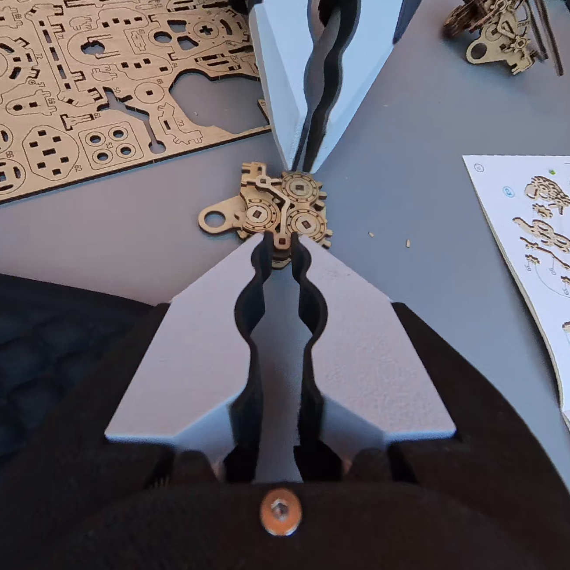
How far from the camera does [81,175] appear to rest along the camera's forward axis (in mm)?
165

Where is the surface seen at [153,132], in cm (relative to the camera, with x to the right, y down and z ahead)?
(-6.9, -8.0, 17.9)

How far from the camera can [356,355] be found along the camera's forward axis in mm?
81

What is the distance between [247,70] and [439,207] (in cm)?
14.0

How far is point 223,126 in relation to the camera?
0.629 ft

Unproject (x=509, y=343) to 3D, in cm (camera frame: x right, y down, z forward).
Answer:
(11.6, 2.9, 18.4)

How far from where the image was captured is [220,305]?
0.313ft

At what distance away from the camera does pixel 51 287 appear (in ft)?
0.445

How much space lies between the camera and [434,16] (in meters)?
0.262

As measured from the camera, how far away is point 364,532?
5.0 centimetres

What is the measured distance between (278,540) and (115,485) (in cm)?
2.8

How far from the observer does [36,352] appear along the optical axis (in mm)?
125

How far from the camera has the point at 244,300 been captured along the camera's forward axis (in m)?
0.098

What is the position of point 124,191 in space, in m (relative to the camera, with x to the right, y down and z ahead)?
(-0.078, -0.046, 0.169)

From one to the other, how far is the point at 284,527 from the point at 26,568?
0.116 feet

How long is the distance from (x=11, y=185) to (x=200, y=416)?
15.5cm
